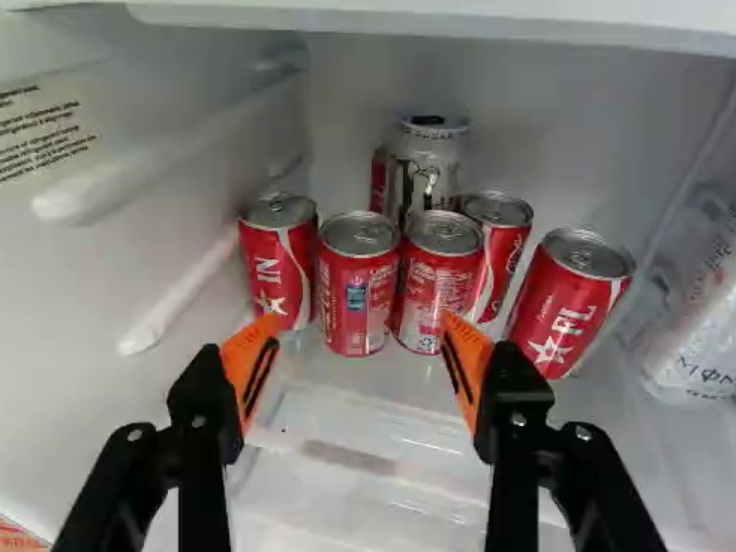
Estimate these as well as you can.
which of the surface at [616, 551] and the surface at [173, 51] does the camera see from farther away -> In terms of distance to the camera, between the surface at [616, 551] and the surface at [173, 51] the larger belongs to the surface at [173, 51].
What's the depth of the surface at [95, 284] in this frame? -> The camera is separated from the surface at [95, 284] by 16.1 cm.
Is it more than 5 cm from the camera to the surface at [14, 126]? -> yes
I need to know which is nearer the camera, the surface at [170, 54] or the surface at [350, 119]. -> Out of the surface at [170, 54] and the surface at [350, 119], closest to the camera is the surface at [170, 54].
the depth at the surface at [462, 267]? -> The range from the camera to the surface at [462, 267] is 24.3 cm.
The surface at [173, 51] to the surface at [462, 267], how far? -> As the crow flies, the surface at [173, 51] to the surface at [462, 267] is 20.9 cm.
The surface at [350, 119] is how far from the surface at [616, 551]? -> A string stretched from the surface at [616, 551] to the surface at [350, 119] would measure 36.4 cm.
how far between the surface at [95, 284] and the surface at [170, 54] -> The distance of the surface at [95, 284] from the surface at [170, 54] is about 12.0 cm.
